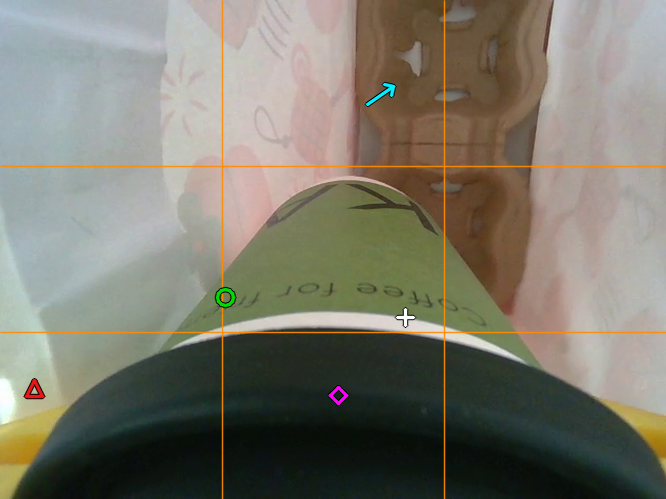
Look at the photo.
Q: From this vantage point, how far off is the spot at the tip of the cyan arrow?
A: ~271 millimetres
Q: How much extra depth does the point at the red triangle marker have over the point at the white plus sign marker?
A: ~34 millimetres
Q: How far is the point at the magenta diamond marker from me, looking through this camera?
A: ~41 millimetres
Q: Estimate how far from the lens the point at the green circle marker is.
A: ~69 millimetres
